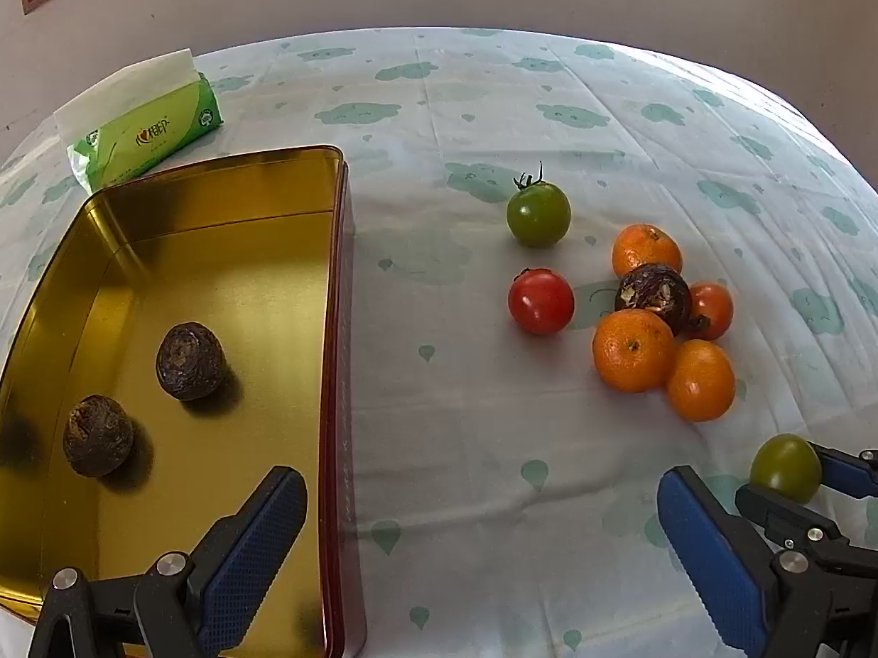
Of the two ends of the x-interval covering the red tomato @ x=542, y=304 and the dark wrinkled fruit @ x=191, y=358, which, left or right, is set by the dark wrinkled fruit @ x=191, y=358? Answer in JSON. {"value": "left"}
To grab the dark wrinkled fruit @ x=191, y=358 from the side while staying clear of the red tomato @ x=542, y=304, approach from its left or right side, camera's view? Answer in JSON. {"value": "left"}
